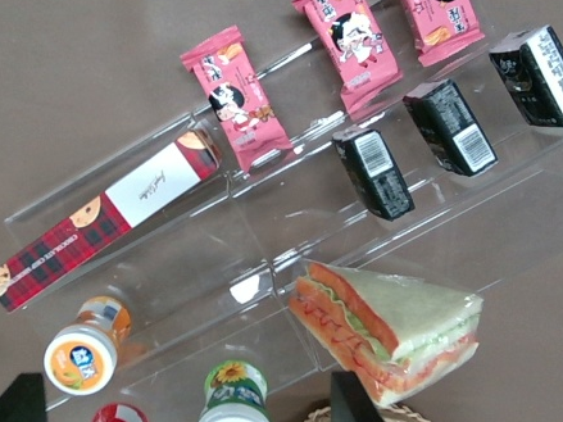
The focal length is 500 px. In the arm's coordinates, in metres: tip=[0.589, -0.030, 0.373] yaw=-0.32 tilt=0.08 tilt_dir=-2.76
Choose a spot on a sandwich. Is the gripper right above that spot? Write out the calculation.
Sandwich: pixel (387, 329)
Spot straight below the gripper: (238, 192)
Error right in the image ≈ 0.097 m
Error up in the image ≈ -0.047 m
Image right, in the arm's axes = (cos(yaw), sin(yaw)) = (cos(-0.32), sin(-0.32)) = (0.949, -0.315)
Image up, in the arm's axes = (-sin(yaw), cos(yaw)) = (0.315, 0.949)
Move = error right × image right + error up × image up = 0.097 × (0.949, -0.315) + (-0.047) × (0.315, 0.949) = (0.077, -0.075) m
Target = tip + move = (0.589, -0.030) + (0.077, -0.075) = (0.666, -0.105) m
Length of the move = √(0.077² + (-0.075)²) = 0.107 m
Lined up (within 0.02 m)? 0.107 ≥ 0.02, so no
